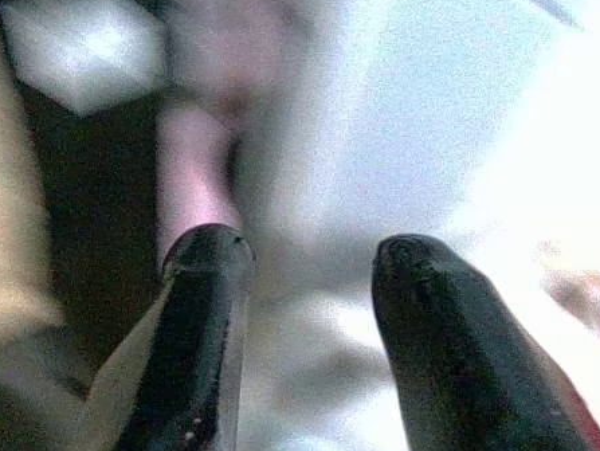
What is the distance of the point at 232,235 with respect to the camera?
99 millimetres

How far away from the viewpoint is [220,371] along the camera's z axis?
63 millimetres

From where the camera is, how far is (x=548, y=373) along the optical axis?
0.212 feet

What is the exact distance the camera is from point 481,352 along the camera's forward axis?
0.065 meters

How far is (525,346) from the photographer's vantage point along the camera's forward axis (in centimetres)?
6.7

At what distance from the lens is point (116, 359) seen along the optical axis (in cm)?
6.5

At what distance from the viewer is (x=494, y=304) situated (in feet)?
0.244

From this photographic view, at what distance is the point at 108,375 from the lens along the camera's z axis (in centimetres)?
6.3

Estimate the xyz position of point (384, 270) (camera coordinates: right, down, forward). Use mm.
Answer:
(14, 7, 92)

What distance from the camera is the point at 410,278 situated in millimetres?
81
